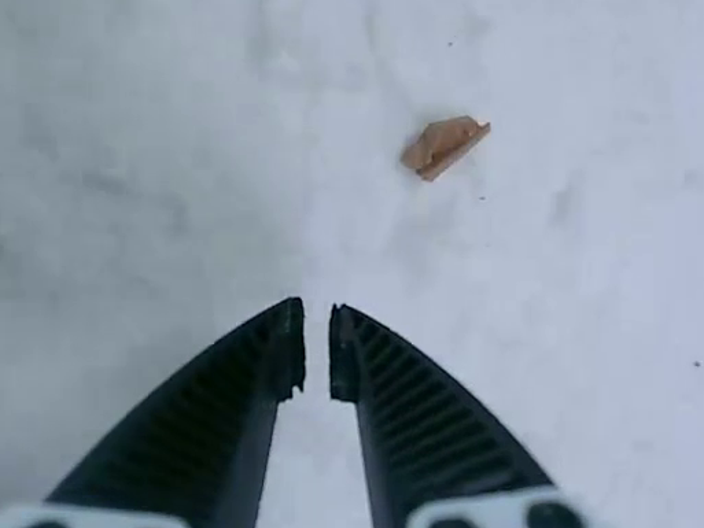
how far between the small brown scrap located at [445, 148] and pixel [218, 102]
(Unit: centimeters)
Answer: 6.3 cm.
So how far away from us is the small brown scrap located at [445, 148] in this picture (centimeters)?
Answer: 17.1 cm.
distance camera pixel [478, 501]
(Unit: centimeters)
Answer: 8.4 cm.
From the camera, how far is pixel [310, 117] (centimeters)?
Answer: 16.9 cm.
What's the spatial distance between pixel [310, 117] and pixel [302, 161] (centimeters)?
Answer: 1.2 cm.
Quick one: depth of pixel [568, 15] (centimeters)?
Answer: 17.5 cm.
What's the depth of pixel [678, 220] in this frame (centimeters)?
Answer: 17.8 cm.
